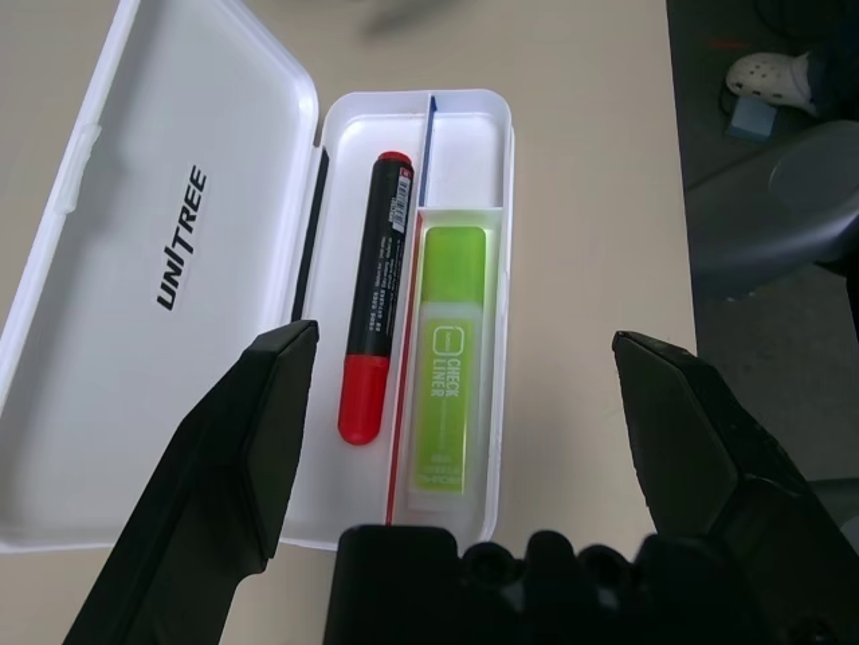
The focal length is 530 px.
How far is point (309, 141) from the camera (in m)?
0.24
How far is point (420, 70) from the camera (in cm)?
26.4
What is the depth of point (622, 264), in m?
0.22
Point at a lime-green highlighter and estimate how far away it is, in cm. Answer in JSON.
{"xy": [446, 367], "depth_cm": 19.9}
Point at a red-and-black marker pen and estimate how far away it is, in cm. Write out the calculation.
Pixel: (373, 300)
Edge pixels: (356, 445), (394, 152)
Apparent size = sqrt((394 - 356)**2 + (445 - 152)**2) = 295 px
True size ~ 12.5 cm
Distance from the camera = focal length * true size / apparent size = 530 * 12.5 / 295 = 22.5 cm
